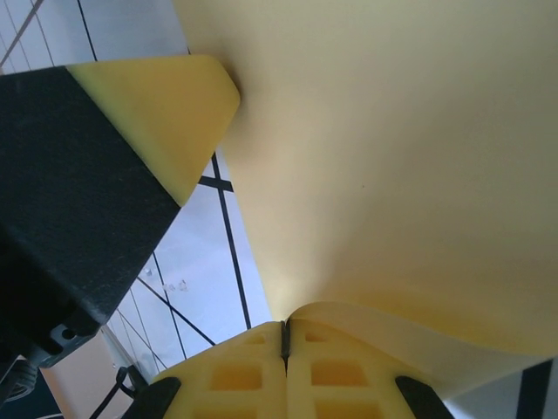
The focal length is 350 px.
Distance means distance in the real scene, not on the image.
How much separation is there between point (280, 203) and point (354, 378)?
0.170ft

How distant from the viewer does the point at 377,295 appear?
8.7 cm

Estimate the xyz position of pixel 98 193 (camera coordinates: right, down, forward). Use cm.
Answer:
(-3.8, -0.4, 7.2)

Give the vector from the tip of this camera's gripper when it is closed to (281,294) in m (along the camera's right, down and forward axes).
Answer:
(-0.001, -0.006, 0.028)

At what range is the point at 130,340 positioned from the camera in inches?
16.91

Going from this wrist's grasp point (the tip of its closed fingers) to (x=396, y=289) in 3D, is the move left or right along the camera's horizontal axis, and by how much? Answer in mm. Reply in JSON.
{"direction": "right", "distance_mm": 26}

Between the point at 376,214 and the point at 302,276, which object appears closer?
the point at 376,214

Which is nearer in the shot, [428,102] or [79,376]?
[428,102]

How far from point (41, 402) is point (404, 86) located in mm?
808

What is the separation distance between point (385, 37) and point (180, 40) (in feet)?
0.252

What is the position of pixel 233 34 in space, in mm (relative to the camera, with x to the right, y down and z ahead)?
(-12, -49, 93)

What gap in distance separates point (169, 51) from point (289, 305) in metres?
0.099

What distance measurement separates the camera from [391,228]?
7.6cm

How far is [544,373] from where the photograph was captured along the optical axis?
0.204 ft

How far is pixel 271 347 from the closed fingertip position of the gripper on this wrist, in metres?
0.019

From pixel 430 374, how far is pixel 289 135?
0.067 metres

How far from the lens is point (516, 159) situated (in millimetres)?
54

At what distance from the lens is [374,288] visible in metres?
0.087

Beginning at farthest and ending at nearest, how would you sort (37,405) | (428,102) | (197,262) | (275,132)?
(37,405) > (197,262) > (275,132) > (428,102)

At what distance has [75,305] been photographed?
7.9cm

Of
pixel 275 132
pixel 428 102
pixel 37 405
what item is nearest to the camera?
pixel 428 102

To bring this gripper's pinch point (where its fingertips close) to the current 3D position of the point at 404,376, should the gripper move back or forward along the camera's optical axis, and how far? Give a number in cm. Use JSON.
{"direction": "back", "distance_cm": 3.0}

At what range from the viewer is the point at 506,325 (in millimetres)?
64

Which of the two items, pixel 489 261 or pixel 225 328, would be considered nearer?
pixel 489 261

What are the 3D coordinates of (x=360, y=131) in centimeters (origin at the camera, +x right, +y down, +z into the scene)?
(1.8, -1.8, 7.4)

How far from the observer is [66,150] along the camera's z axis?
6.8cm

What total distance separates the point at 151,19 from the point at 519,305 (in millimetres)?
139
